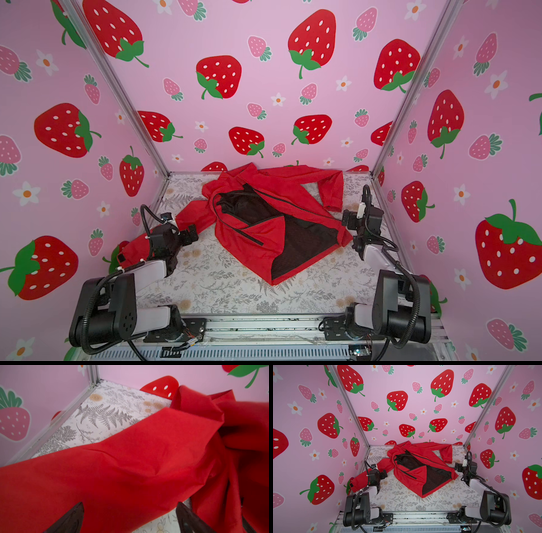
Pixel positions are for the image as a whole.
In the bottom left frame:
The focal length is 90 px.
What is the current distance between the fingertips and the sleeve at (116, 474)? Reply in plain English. The sleeve at (116, 474) is located 75 millimeters from the end effector's fingertips.
